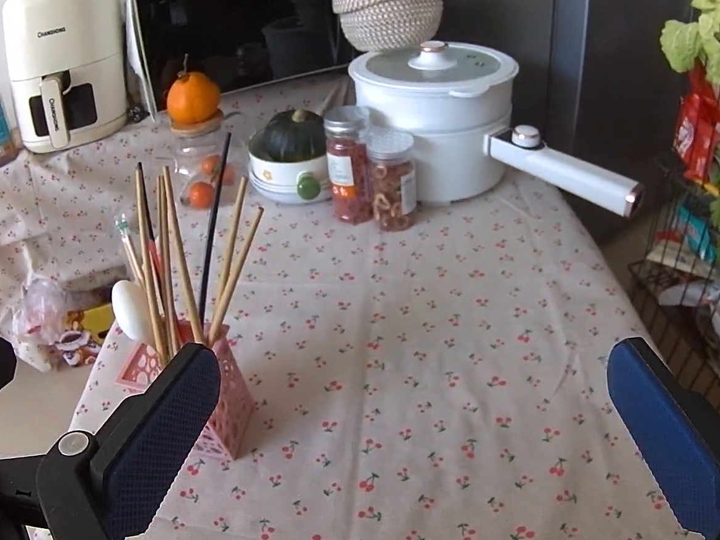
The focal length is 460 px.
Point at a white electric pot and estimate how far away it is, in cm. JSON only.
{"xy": [440, 93], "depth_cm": 54.9}
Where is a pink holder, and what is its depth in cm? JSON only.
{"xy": [220, 439], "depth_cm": 30.8}
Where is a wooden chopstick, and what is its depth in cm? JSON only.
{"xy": [223, 300], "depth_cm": 30.9}
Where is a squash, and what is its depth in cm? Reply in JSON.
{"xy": [292, 134], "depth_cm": 64.5}
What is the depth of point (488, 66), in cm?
62.8
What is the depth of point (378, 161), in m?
0.56
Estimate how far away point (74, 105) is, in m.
0.62
